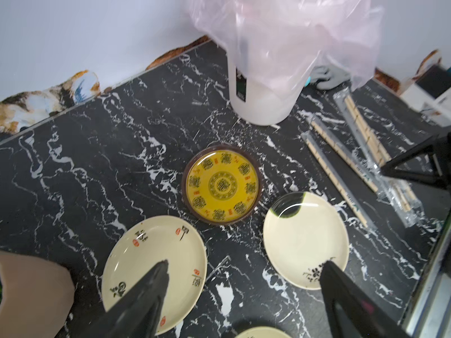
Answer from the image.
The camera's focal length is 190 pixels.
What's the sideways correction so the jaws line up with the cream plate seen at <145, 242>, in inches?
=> Left: 6.4 inches
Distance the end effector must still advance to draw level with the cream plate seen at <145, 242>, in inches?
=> ~6.2 inches
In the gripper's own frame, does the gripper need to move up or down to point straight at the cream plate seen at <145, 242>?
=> Down
